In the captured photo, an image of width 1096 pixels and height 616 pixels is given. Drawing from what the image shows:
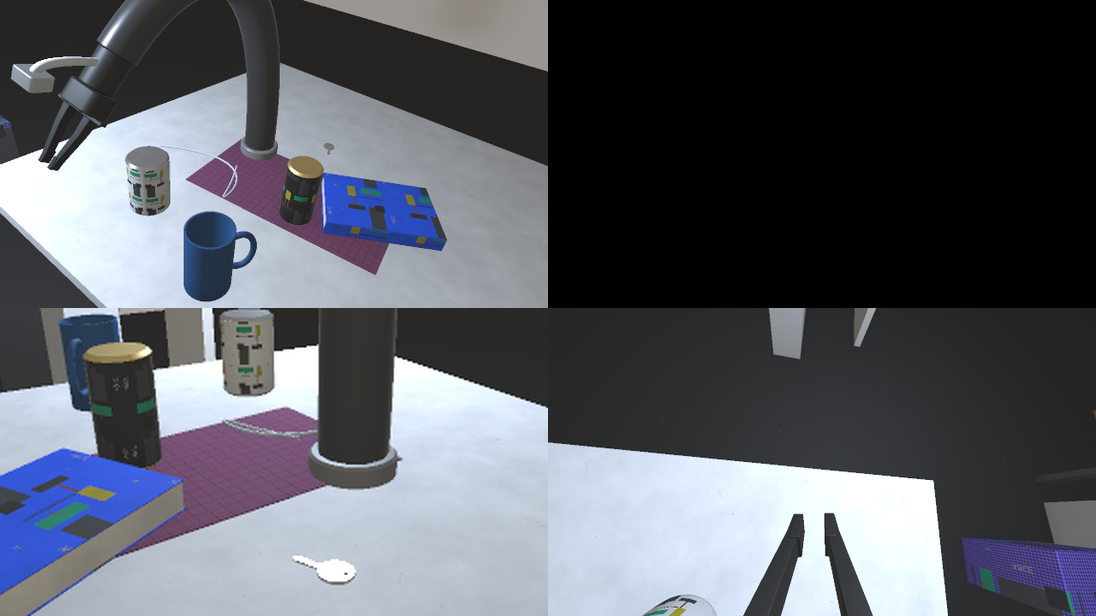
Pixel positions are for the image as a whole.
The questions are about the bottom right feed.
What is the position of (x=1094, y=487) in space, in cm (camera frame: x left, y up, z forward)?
(-175.5, -16.8, 120.1)

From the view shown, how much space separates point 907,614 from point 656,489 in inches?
12.86

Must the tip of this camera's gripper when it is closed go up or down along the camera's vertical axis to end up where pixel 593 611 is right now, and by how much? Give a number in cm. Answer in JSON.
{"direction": "down", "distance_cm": 9.4}

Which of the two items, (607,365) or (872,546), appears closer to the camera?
(872,546)

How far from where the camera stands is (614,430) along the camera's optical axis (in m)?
0.819

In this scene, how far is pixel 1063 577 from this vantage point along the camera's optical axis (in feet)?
1.952

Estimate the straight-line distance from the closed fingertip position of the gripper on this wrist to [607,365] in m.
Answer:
1.357

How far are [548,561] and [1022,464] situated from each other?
1793 millimetres

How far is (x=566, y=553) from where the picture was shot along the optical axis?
18.5 centimetres

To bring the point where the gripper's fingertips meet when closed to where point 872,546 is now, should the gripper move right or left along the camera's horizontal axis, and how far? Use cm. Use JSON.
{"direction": "right", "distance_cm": 7.0}

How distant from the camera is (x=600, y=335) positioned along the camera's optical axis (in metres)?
0.922

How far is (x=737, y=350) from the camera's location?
1.031m

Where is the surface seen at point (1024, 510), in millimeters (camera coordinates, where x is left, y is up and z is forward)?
(-1156, -276, 1066)

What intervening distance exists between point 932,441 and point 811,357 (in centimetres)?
86.2

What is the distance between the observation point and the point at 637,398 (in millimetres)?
871

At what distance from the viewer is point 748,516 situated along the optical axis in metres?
0.221

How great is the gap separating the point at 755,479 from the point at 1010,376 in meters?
1.934

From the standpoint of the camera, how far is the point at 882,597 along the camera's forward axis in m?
0.222

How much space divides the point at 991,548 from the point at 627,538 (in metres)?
1.159

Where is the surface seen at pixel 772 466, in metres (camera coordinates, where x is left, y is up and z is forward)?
(0.064, -0.006, 0.241)

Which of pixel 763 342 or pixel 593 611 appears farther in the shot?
pixel 763 342

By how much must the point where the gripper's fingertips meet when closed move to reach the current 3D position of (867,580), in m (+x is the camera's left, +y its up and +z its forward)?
(-0.061, -0.095, 0.078)

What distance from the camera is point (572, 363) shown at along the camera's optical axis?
2.838ft

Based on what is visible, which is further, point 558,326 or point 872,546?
point 558,326

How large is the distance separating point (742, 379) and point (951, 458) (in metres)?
1.247
